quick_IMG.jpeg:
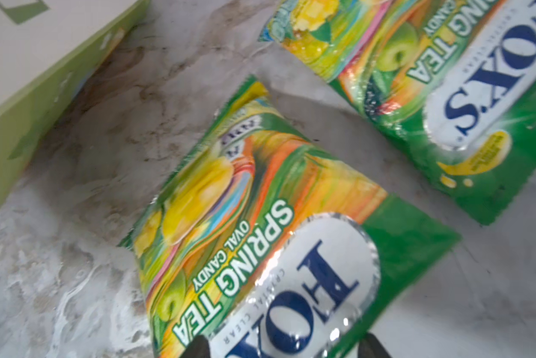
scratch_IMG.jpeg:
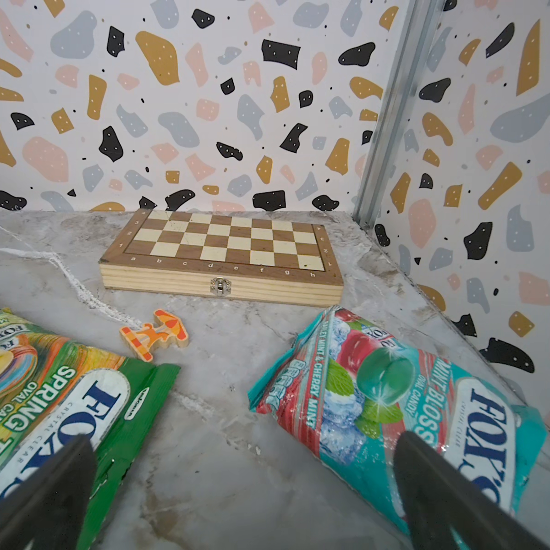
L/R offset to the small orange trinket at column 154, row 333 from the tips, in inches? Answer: Left 2.9 inches.
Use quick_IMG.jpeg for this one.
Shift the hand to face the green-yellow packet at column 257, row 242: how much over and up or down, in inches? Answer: Left 0.4 inches, then up 0.5 inches.
